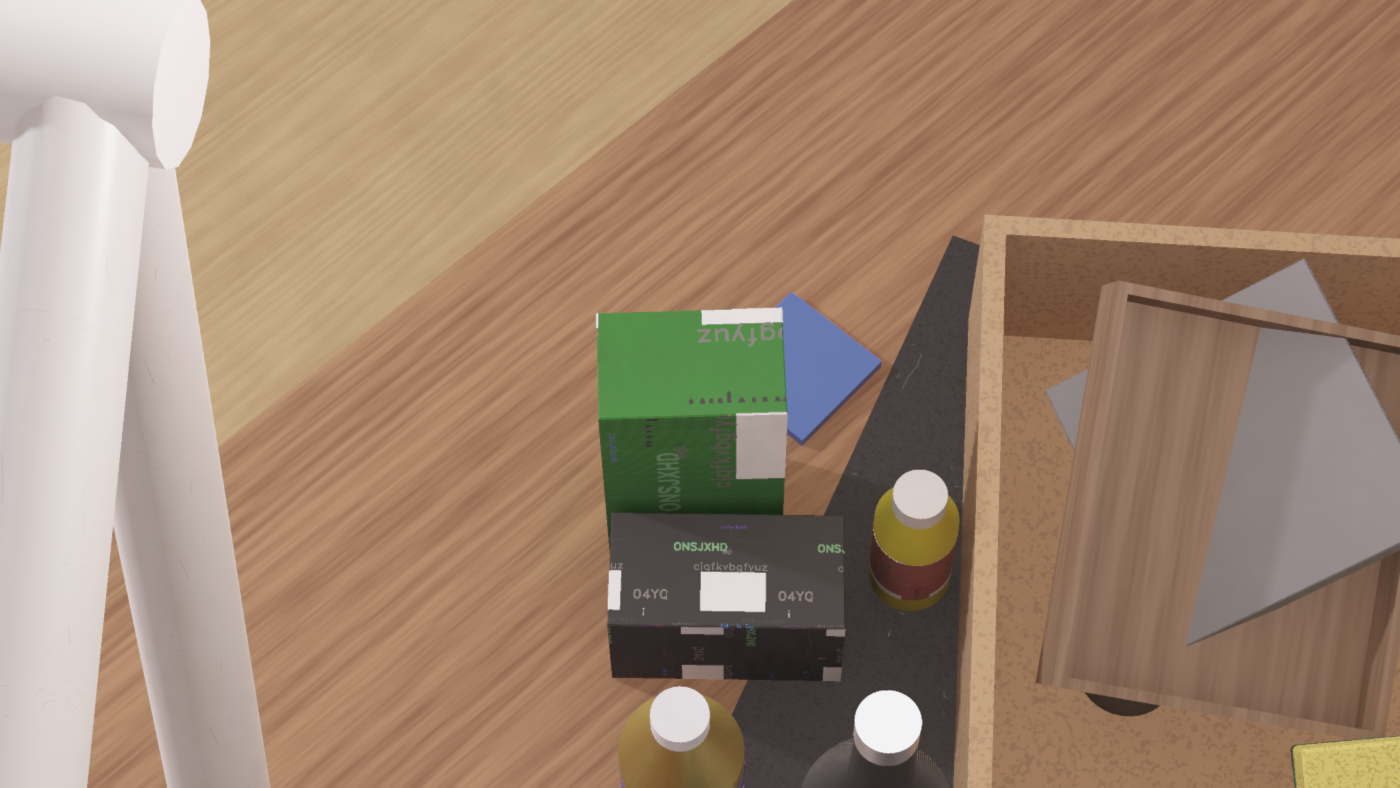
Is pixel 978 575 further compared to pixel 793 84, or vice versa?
pixel 793 84

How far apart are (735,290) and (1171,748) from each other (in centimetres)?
38.8

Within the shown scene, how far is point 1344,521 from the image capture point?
4.868 feet

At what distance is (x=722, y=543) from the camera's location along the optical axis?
1.554 m

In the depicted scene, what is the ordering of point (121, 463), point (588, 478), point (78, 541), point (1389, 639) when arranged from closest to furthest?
point (78, 541) → point (121, 463) → point (1389, 639) → point (588, 478)

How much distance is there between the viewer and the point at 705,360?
1.494m

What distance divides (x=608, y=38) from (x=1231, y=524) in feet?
4.616

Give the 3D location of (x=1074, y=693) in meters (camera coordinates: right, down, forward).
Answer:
(0.213, 0.170, 1.588)

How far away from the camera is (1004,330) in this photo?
169.3cm

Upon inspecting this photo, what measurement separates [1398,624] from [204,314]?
1.443 m

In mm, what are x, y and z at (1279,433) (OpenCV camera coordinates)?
(312, 21, 1503)

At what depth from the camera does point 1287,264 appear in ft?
5.257

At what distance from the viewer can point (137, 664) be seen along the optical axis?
1605 millimetres

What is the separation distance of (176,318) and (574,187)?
0.690 m

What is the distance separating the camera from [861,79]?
5.882 feet

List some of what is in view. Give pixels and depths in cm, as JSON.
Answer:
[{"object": "tray", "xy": [1165, 522], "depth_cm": 150.3}, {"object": "box", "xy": [726, 596], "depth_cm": 153.9}]

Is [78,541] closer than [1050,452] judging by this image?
Yes

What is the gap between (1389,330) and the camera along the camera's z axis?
5.444ft
